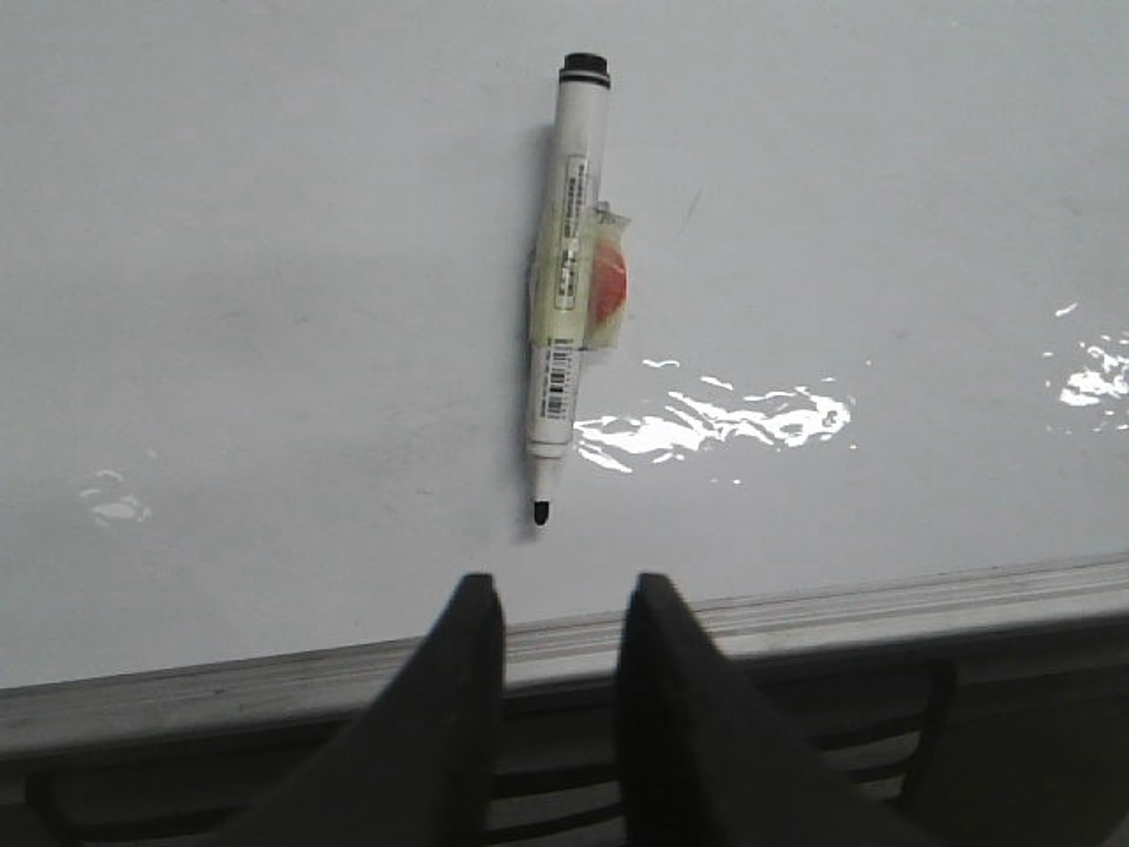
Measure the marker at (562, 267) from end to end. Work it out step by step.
Real span ≈ 13.6 cm
Edges: (537, 523), (583, 54)
Span in pixels = √((583 - 537)² + (523 - 54)²) = 471 px
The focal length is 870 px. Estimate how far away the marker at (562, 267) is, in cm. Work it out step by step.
Depth = focal length · real span / span in pixels = 870 · 13.6 / 471 = 25.1 cm
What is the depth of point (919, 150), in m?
0.29
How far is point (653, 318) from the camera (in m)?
0.28
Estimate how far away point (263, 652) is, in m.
0.27
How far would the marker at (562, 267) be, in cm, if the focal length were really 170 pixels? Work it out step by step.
Depth = focal length · real span / span in pixels = 170 · 13.6 / 471 = 4.9 cm
